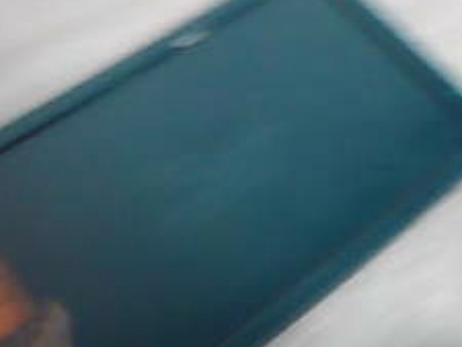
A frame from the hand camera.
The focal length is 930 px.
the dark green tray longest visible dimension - 23.6 cm.
